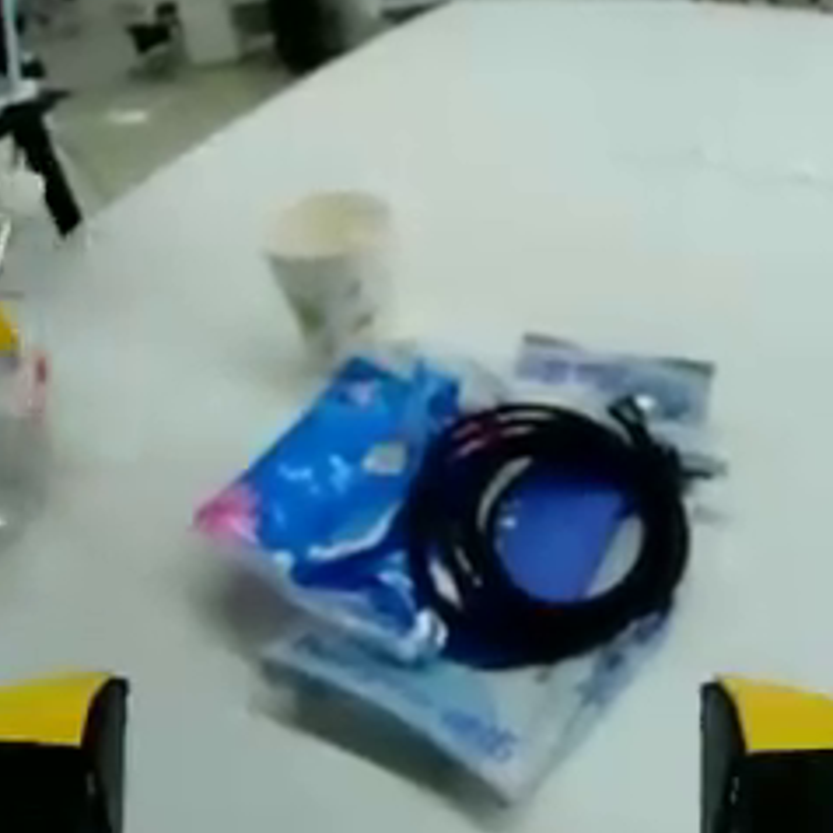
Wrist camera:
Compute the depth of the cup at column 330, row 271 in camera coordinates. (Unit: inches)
14.1in.
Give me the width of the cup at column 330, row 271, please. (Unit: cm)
5.8cm.
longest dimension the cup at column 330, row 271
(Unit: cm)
9.4cm.
